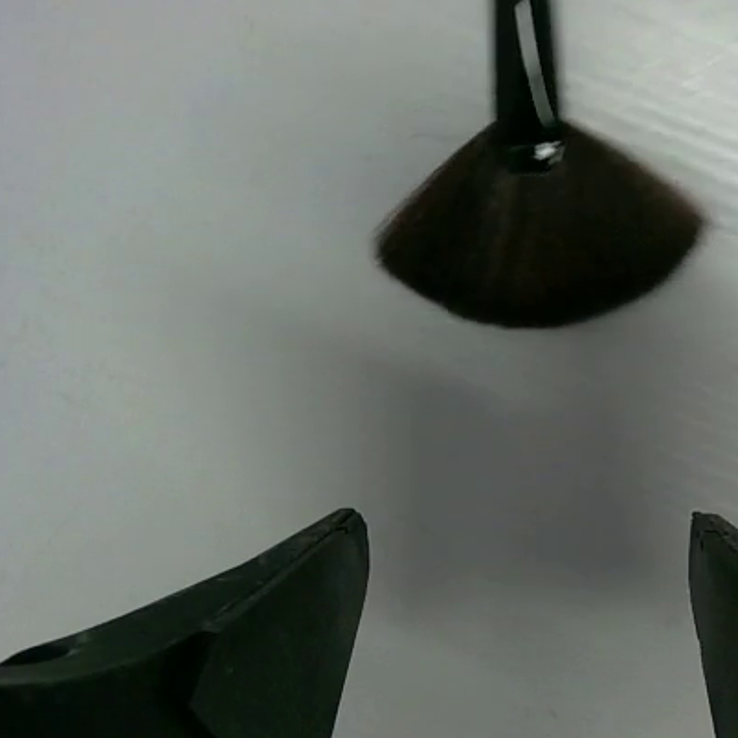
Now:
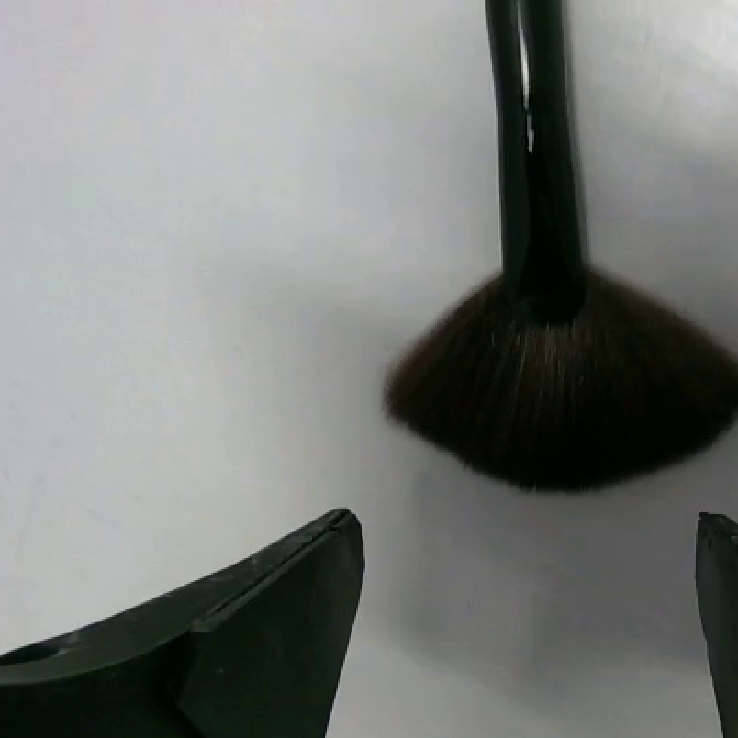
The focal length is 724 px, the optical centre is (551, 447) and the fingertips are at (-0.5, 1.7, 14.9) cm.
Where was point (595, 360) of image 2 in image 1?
[571, 211]
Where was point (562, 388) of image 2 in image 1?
[542, 239]
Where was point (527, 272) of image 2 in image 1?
[515, 123]
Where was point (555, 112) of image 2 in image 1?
out of view
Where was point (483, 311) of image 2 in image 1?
[472, 166]
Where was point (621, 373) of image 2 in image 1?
[593, 220]
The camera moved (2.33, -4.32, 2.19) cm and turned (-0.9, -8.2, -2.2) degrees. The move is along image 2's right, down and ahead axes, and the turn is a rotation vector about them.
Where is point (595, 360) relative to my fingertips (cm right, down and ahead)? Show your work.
Same point in image 1: (571, 211)
Lens distortion: small
Without the rotation = (571, 211) rotated by (0.9, 8.2, 2.2) degrees = (686, 198)
Shift in y = 198 - 360 = -162 px
Pixels from centre = 198 - 447 = -249 px
Depth = (focal length · move down - pixels from centre · move ahead) / shift = (724 · (-4.32) - (-249) · 2.19) / (-162) = (-3127.68 - (-545.31)) / (-162) = -2582.37 / (-162) = 15.9 cm
Right of the camera = (x - centre x) · depth / focal length = (595 - 551) · 15.9 / 724 = 1.0 cm
Down from the camera = (y - centre y) · depth / focal length = (360 - 447) · 15.9 / 724 = -1.9 cm
Offset = (right, down, depth) - fingertips = (1.0, -1.9, 15.9) - (-0.5, 1.7, 14.9) = (1.5, -3.6, 1.0) cm
Between the fingers? no
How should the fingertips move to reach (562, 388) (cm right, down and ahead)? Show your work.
Same point in image 1: (542, 239)
Lens distortion: small
Without the rotation = (542, 239) rotated by (0.9, 8.2, 2.2) degrees = (655, 226)
Shift in y = 226 - 388 = -162 px
Pixels from centre = 226 - 447 = -221 px
Depth = (focal length · move down - pixels from centre · move ahead) / shift = (724 · (-4.32) - (-221) · 2.19) / (-162) = (-3127.68 - (-483.99)) / (-162) = -2643.69 / (-162) = 16.3 cm
Right of the camera = (x - centre x) · depth / focal length = (562 - 551) · 16.3 / 724 = 0.2 cm
Down from the camera = (y - centre y) · depth / focal length = (388 - 447) · 16.3 / 724 = -1.3 cm
Offset = (right, down, depth) - fingertips = (0.2, -1.3, 16.3) - (-0.5, 1.7, 14.9) = (0.7, -3.0, 1.4) cm
Between the fingers? no
